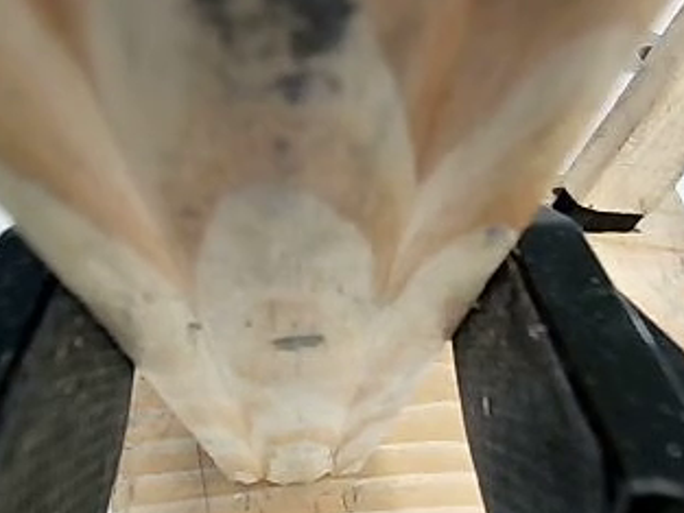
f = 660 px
**Question:** Find the depth of point (291, 302).
A. 20 mm
B. 37 mm
C. 68 mm
**Answer:** C

**Question:** Depth to point (313, 284), please.
A. 41 mm
B. 66 mm
**Answer:** B

**Question:** Looking at this photo, what's the depth of point (221, 263)?
A. 95 mm
B. 26 mm
C. 40 mm
D. 62 mm
**Answer:** D

**Question:** Report the depth value at point (287, 321).
A. 71 mm
B. 37 mm
**Answer:** A

**Question:** Please estimate how far point (287, 321) lies from point (291, 302).
**Answer:** 4 mm.

**Question:** In this picture, how far from the camera is point (311, 258)?
A. 99 mm
B. 157 mm
C. 251 mm
D. 62 mm
**Answer:** D

**Question:** How far does point (532, 363) lie from the point of view of this shot?
A. 134 mm
B. 189 mm
C. 95 mm
D. 68 mm
**Answer:** D

**Question:** camera to point (411, 217) distance pls
A. 27 mm
B. 18 mm
C. 60 mm
D. 40 mm
**Answer:** C

